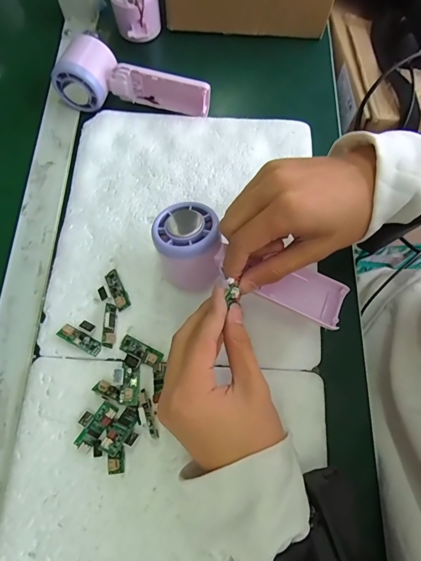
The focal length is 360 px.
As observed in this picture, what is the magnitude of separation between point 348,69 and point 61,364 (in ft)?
1.587

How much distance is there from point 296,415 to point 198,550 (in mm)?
123

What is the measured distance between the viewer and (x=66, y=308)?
1.074ft

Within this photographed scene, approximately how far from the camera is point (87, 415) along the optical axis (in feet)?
0.959

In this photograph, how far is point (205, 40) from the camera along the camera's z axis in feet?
1.506

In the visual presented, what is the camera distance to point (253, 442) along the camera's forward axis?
0.223 m

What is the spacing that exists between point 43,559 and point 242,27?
1.872 feet

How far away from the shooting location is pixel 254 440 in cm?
22.3

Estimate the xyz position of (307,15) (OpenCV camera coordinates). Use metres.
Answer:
(0.115, -0.312, 0.426)

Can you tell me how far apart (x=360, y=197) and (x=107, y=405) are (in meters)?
0.247

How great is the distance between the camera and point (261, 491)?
0.213 metres

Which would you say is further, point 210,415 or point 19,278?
point 19,278

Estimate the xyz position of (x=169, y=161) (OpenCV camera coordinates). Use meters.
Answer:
(-0.043, -0.127, 0.384)

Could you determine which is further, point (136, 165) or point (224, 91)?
point (224, 91)

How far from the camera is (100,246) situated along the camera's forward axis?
13.74 inches

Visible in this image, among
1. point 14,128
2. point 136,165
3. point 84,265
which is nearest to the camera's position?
point 84,265

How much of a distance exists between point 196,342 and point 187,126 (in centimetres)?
26.3

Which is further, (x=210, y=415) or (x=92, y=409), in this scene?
(x=92, y=409)

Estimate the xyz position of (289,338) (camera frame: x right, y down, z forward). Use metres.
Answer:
(0.071, 0.051, 0.323)

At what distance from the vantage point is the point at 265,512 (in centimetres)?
20.8

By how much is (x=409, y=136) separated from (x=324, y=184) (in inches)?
3.17

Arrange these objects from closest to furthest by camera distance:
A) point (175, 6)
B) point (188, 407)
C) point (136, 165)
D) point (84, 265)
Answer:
point (188, 407)
point (84, 265)
point (136, 165)
point (175, 6)

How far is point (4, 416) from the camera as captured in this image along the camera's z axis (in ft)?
1.008
